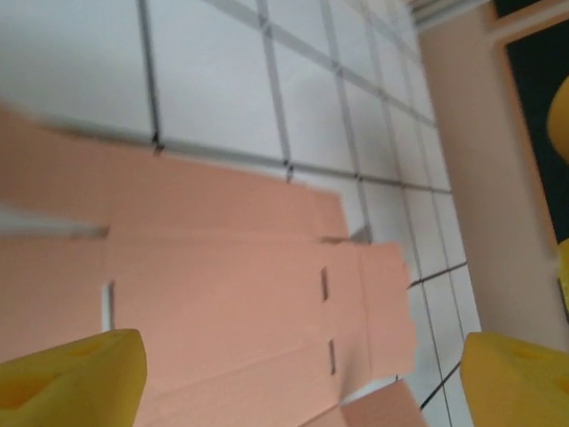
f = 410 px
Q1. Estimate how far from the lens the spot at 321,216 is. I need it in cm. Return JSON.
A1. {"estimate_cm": 28.7}

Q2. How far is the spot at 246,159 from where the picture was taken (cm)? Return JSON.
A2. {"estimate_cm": 23.5}

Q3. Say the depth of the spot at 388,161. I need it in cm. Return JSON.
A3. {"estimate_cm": 41.1}

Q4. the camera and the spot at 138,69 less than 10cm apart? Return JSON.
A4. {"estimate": false}

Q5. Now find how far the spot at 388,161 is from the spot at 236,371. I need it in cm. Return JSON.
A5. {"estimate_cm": 28.0}

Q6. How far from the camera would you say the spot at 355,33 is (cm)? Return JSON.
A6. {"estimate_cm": 41.4}

